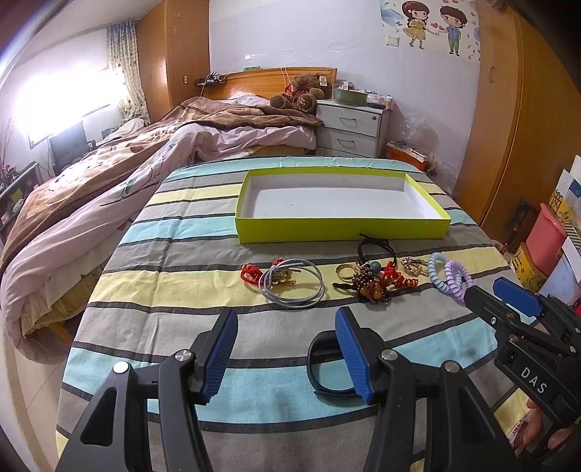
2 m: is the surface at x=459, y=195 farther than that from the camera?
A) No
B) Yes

A)

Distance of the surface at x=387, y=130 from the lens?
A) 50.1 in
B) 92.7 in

A)

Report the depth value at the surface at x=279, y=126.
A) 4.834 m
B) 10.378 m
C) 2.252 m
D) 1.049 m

D)

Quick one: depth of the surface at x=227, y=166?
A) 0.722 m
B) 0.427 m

B)

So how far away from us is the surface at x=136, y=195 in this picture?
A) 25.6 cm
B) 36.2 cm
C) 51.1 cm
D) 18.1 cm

C)

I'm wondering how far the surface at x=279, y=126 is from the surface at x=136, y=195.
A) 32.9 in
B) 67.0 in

A)

